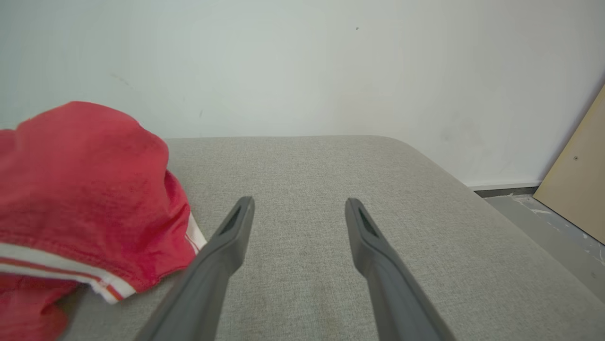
the spot at (x=335, y=324) depth (from camera):
16.2 cm
larger camera distance the spot at (x=452, y=226) or the garment located at (x=80, y=175):
the spot at (x=452, y=226)
the spot at (x=505, y=160) depth:
79.0 cm
extra depth of the spot at (x=496, y=51) over the spot at (x=55, y=12):
16.2 cm
